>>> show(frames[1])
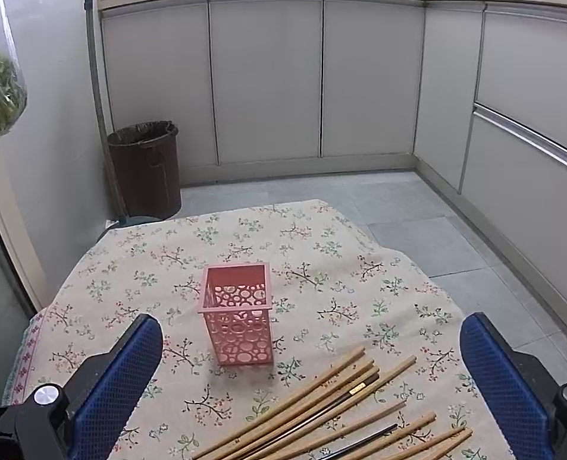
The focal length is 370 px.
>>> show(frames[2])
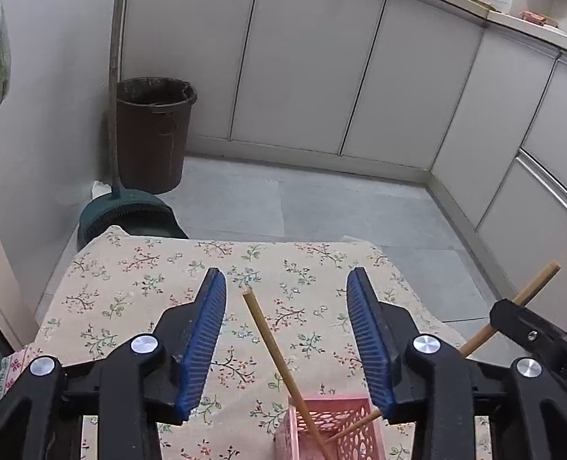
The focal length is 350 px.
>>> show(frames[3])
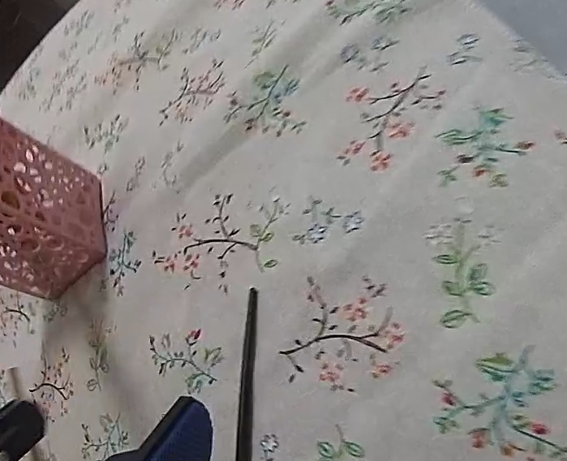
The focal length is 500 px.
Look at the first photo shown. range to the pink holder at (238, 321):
37.9 centimetres
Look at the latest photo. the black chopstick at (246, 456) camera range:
21.0 centimetres
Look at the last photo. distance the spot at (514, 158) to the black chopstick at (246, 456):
17.7 centimetres
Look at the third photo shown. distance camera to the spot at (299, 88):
27.3 centimetres
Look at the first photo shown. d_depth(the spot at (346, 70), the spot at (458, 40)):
27.2 centimetres
